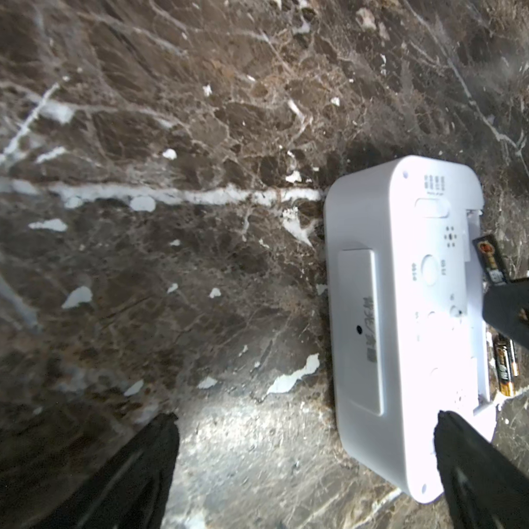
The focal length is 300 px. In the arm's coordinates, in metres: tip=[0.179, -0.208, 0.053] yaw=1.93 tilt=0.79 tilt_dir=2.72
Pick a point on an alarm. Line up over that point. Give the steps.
Alarm: pixel (403, 321)
Spot straight below the gripper: (246, 386)
Offset right in the picture ≈ 0.044 m
Offset up in the picture ≈ 0.028 m
Picture right, in the arm's axes = (cos(yaw), sin(yaw)) = (cos(1.93), sin(1.93)) = (-0.352, 0.936)
Picture up, in the arm's axes = (-sin(yaw), cos(yaw)) = (-0.936, -0.352)
Move = offset right × picture right + offset up × picture up = 0.044 × (-0.352, 0.936) + 0.028 × (-0.936, -0.352) = (-0.042, 0.031) m
New position = tip + move = (0.179, -0.208) + (-0.042, 0.031) = (0.137, -0.177) m
Length of the move = √((-0.042)² + 0.031²) = 0.052 m
Already lined up (within 0.02 m)? 0.052 ≥ 0.02, so no
